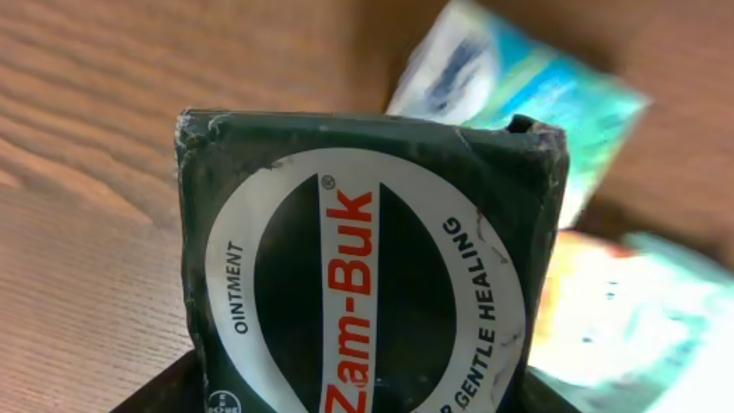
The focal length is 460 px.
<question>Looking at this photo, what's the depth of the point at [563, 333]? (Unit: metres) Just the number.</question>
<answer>0.167</answer>
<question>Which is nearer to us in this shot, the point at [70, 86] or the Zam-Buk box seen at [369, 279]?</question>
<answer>Zam-Buk box seen at [369, 279]</answer>
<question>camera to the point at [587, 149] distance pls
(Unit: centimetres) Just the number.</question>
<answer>15.4</answer>
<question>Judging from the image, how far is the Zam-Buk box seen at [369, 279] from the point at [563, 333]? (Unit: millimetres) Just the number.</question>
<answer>123</answer>
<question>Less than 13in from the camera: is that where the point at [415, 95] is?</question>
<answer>yep</answer>
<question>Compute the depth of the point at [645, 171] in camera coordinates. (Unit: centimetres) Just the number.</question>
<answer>19.1</answer>
